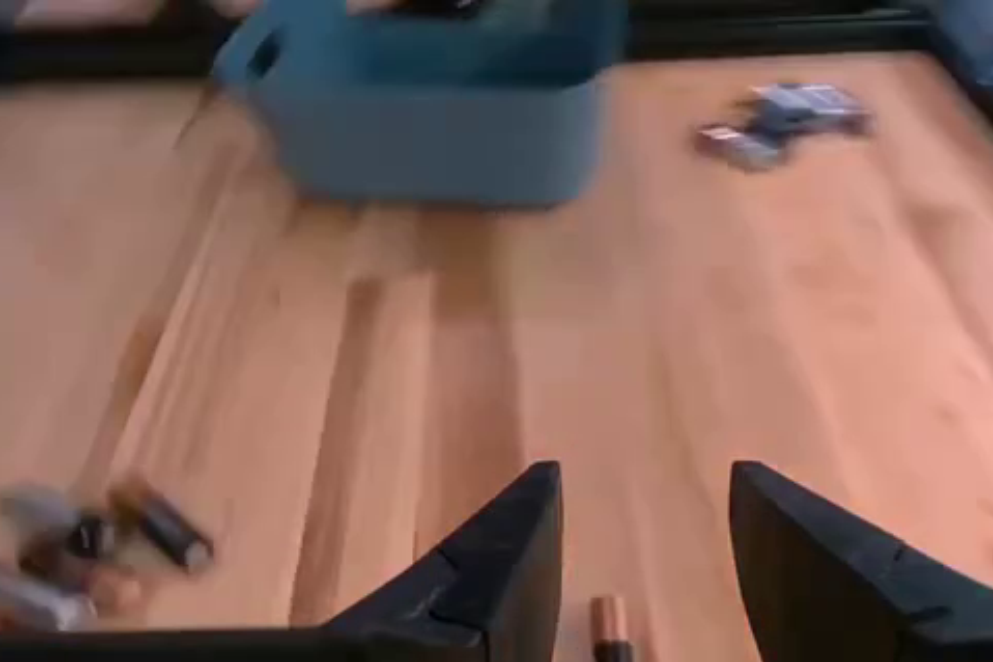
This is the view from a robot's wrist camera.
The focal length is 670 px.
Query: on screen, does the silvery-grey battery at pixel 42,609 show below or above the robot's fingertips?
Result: The silvery-grey battery at pixel 42,609 appears below the robot's fingertips in the image.
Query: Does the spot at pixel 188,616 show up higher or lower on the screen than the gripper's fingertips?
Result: The spot at pixel 188,616 is lower in the camera image.
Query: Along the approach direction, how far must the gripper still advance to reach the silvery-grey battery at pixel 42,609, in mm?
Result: About 96 mm.
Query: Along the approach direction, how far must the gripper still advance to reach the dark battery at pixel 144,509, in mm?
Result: About 128 mm.
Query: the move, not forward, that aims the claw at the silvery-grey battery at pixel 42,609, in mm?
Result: Shift it 206 mm to the left and 106 mm down.
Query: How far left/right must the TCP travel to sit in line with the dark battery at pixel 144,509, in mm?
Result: I'd say 185 mm to the left.
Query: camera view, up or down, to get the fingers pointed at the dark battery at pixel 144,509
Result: Go down.
